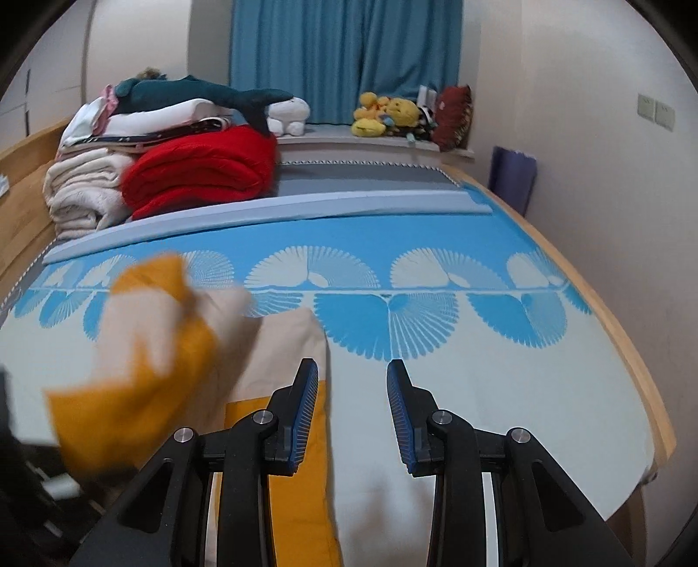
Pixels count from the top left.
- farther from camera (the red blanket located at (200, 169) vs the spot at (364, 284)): red blanket located at (200, 169)
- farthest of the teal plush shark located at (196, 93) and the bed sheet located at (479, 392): teal plush shark
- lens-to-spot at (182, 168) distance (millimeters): 660
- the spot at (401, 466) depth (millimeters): 268
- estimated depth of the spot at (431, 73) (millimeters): 1352
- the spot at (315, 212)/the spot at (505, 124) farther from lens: spot at (505, 124)
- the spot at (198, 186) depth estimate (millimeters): 736
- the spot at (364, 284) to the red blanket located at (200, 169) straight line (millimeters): 644
